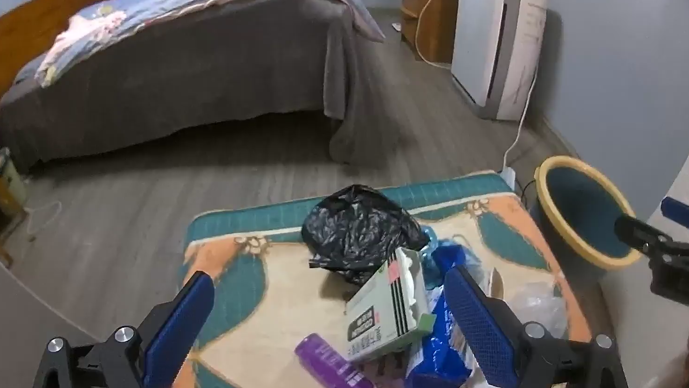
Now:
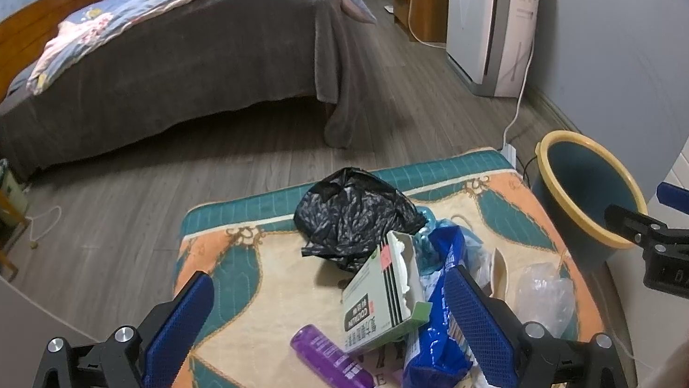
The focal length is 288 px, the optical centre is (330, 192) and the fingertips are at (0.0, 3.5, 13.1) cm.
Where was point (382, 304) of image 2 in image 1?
[389, 315]
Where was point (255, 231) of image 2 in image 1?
[262, 241]
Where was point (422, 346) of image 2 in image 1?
[425, 354]
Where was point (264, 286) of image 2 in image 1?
[269, 295]
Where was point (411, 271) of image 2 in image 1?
[417, 285]
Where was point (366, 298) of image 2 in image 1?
[372, 309]
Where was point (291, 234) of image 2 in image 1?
[298, 246]
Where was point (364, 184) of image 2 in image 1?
[371, 201]
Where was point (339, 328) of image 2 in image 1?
[342, 337]
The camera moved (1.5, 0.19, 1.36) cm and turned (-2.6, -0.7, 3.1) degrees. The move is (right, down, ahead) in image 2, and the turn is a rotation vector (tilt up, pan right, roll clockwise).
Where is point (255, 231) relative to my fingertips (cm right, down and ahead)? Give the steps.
Same point in image 1: (262, 241)
Lens distortion: small
Corrected for the turn = (262, 241) rotated by (2.6, 0.7, -3.1) degrees = (269, 231)
Parallax in x = 269 - 255 = 14 px
Pixels from centre = 269 - 330 = -61 px
Depth = (focal length · move right - pixels from centre · move ahead) / parallax = (288 · 1.5 - (-61) · 1.36) / 14 = (432 - (-82.96)) / 14 = 514.96 / 14 = 36.8 cm
Right of the camera ≈ -10.0 cm
Down from the camera ≈ 5.2 cm
From the fingertips = (right, down, depth) - fingertips = (-10.0, 5.2, 36.8) - (0.0, 3.5, 13.1) = (-10.0, 1.7, 23.7) cm
Would the fingertips close on that exact spot? no
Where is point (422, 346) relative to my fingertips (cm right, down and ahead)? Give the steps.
Same point in image 1: (425, 354)
Lens distortion: too large to triangulate
Depth ≈ 16.3 cm
Right of the camera ≈ 6.0 cm
Down from the camera ≈ 10.2 cm
From the fingertips = (right, down, depth) - fingertips = (6.0, 10.2, 16.3) - (0.0, 3.5, 13.1) = (6.0, 6.7, 3.2) cm
Would the fingertips close on that exact spot? no
